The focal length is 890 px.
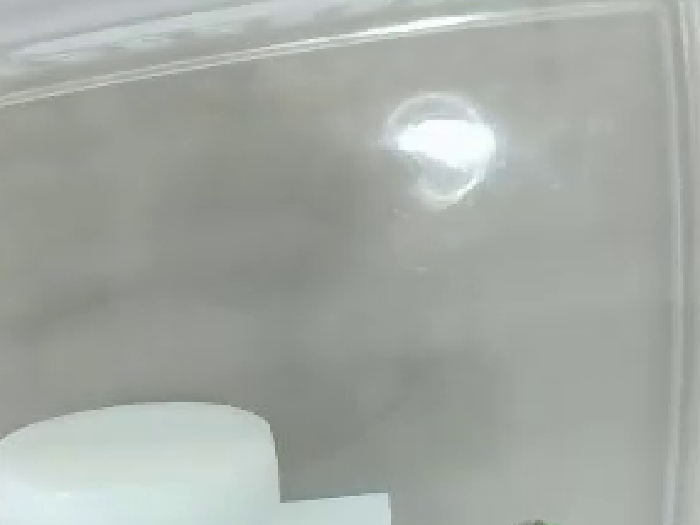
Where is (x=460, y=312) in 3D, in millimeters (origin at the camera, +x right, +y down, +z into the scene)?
(23, 10, 186)

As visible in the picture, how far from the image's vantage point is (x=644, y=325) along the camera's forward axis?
0.630 feet

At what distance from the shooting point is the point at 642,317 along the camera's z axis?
0.191 metres

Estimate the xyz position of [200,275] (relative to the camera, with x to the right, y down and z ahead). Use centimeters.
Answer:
(-3.0, 0.3, 17.6)

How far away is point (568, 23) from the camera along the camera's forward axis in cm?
17.1

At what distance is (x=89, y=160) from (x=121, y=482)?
0.062m

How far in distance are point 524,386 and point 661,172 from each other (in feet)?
0.180

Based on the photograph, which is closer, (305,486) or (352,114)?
(352,114)

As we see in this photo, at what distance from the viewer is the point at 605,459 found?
0.658 ft

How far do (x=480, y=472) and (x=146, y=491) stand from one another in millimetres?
81

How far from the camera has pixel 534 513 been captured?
7.96 inches

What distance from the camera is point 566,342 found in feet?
0.625

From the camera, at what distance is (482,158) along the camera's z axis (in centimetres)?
17.7

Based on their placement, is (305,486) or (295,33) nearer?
(295,33)

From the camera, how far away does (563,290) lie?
0.187m

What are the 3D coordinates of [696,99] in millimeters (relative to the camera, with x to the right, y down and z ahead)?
(73, -34, 175)

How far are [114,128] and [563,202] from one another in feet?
0.300

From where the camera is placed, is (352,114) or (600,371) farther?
(600,371)

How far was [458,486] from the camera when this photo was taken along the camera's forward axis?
197 mm

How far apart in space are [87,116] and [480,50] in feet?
0.253

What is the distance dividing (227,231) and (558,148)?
6.9cm
